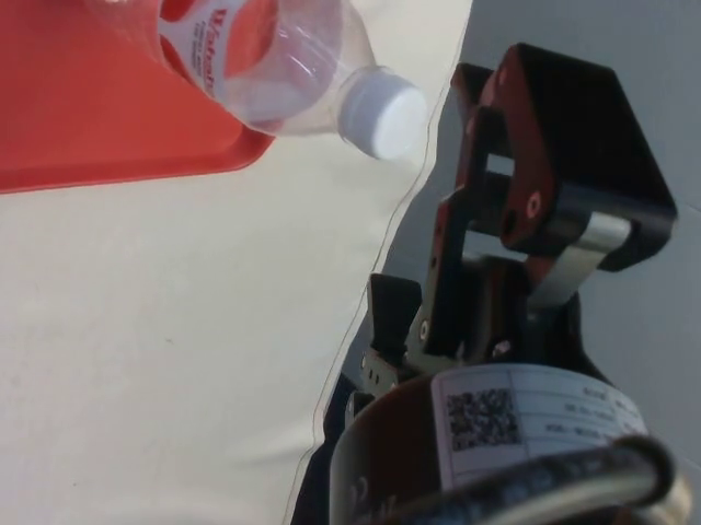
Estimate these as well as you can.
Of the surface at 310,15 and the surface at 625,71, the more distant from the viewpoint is the surface at 625,71.
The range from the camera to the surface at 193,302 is 580 millimetres.
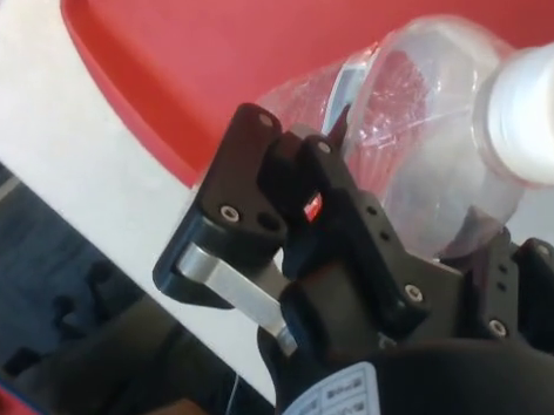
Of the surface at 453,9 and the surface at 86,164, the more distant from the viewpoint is the surface at 86,164.
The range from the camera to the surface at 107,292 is 2361 millimetres.
